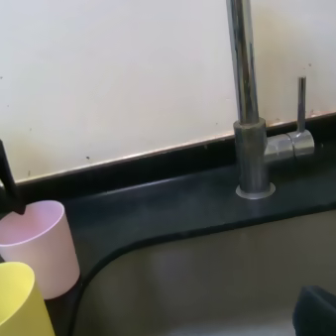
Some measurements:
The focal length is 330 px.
1. Straight-line distance, gripper fingertips to the faucet seen at (246, 99) (inches)?
13.7 in
